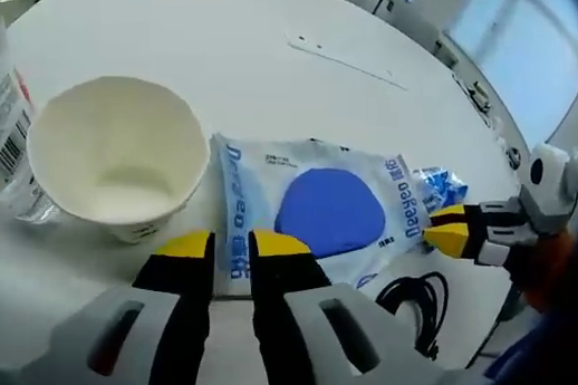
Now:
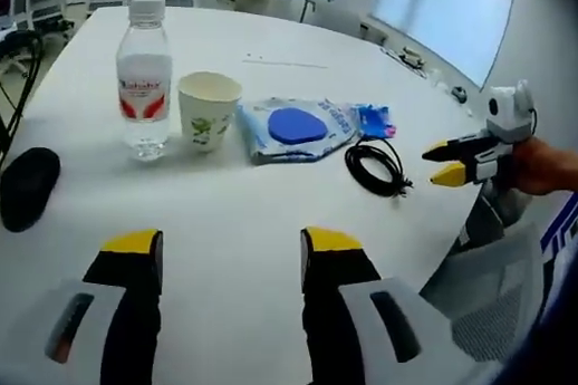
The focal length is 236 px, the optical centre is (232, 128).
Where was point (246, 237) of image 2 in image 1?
out of view
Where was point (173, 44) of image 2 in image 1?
[194, 0]
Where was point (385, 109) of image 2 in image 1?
[464, 190]
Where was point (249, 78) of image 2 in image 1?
[287, 80]
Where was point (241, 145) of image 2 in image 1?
hidden
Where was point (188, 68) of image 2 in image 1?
[191, 41]
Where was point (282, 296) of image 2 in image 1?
out of view
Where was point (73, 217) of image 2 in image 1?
out of view
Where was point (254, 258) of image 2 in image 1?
out of view
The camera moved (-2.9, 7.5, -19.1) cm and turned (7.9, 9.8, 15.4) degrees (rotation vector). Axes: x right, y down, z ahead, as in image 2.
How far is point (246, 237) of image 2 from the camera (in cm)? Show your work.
Match in image 1: out of view, so can't triangulate
Estimated depth ~ 21.2 cm
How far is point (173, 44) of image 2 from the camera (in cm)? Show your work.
Match in image 1: (194, 0)
Lens distortion: too large to triangulate
Estimated depth ~ 56.3 cm
